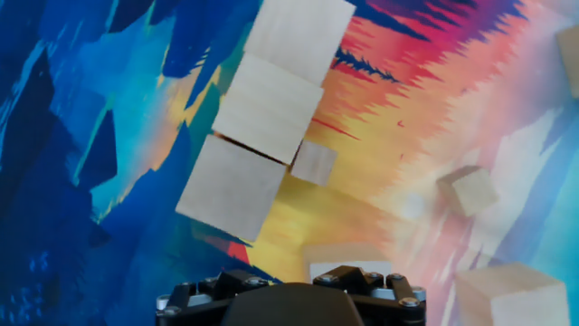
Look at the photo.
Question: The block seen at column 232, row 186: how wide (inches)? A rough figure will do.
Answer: 2 inches

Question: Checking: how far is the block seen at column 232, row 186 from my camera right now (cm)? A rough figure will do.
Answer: 28 centimeters

